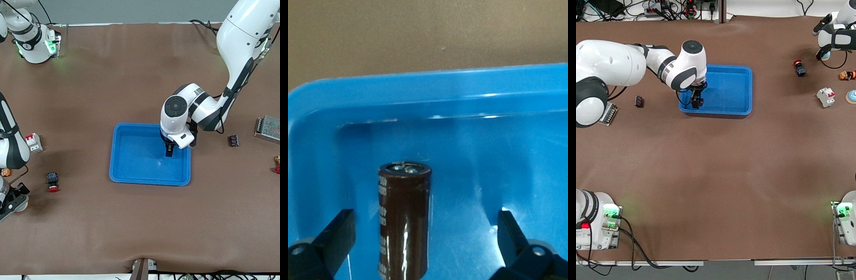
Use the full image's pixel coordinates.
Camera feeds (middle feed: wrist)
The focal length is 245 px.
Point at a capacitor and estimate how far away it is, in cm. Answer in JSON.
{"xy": [402, 220], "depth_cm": 12.6}
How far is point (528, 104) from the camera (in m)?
0.13
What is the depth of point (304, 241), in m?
0.13
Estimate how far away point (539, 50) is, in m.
0.14
